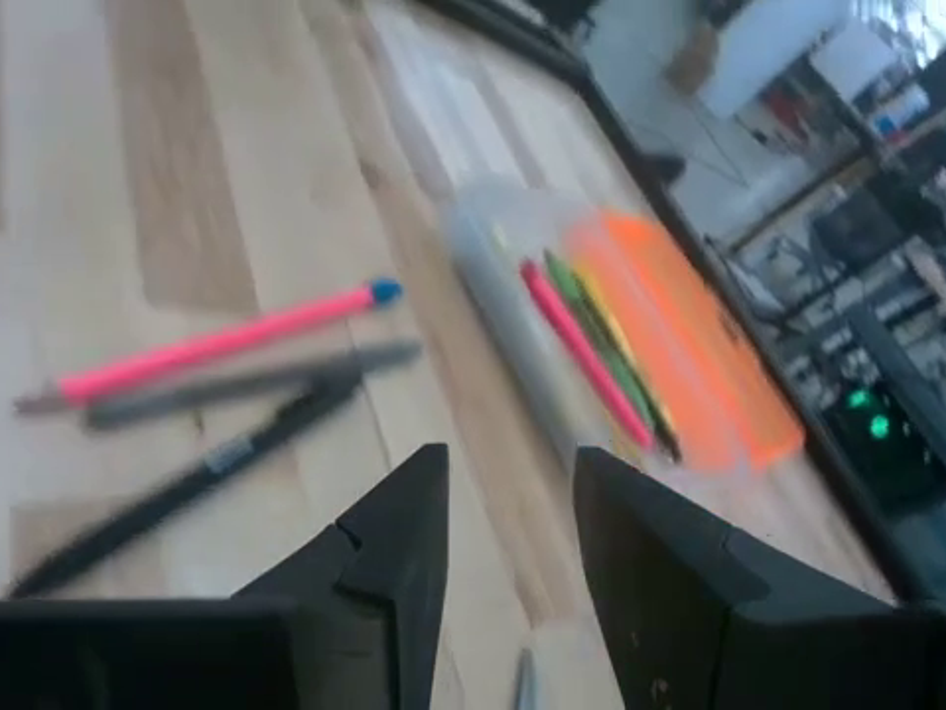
Is the gripper going to be short of the pencils at (215, 340) even after moving 20 cm in the direction it points? Return JSON.

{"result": false}

Give the lateral move that would center the gripper on the pencils at (215, 340). Report lengths in centimetres. Return JSON. Count left as positive.

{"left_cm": 10.0}

